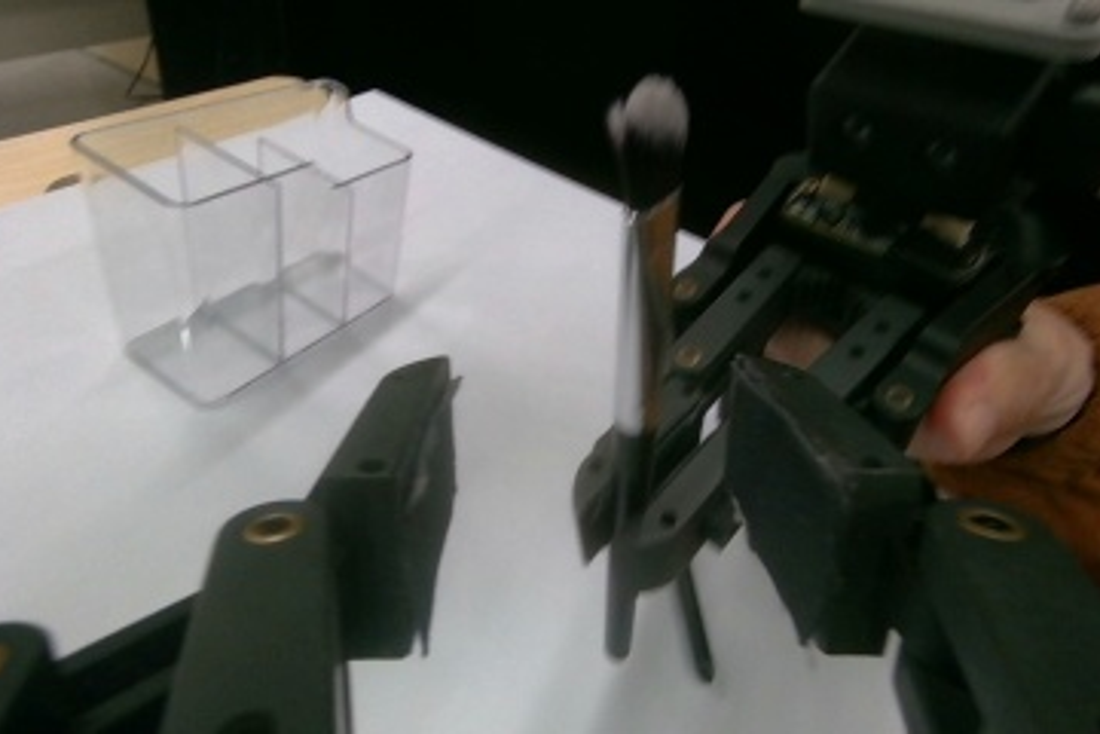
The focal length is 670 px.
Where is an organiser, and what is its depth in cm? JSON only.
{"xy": [245, 191], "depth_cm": 24.0}
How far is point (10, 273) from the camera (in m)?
0.32
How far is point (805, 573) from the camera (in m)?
0.07
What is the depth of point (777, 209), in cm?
17.9
